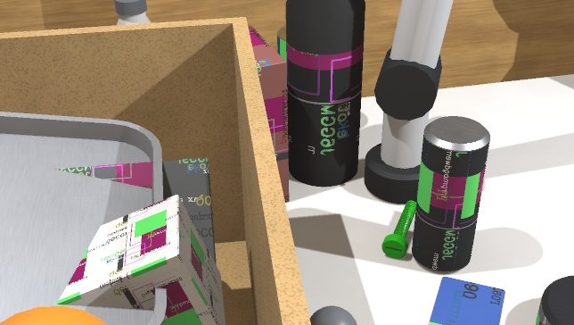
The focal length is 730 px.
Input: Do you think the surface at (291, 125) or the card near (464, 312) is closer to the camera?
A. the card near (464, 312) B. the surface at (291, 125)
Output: A
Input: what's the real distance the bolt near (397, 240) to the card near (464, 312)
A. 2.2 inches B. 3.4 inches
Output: B
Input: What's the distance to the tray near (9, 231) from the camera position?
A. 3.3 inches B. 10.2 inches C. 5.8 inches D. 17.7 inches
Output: D
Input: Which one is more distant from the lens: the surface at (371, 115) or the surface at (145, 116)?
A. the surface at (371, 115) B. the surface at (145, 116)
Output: A
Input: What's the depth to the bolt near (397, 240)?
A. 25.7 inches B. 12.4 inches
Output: A
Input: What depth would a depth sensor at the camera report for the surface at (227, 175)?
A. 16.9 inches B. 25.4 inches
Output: B
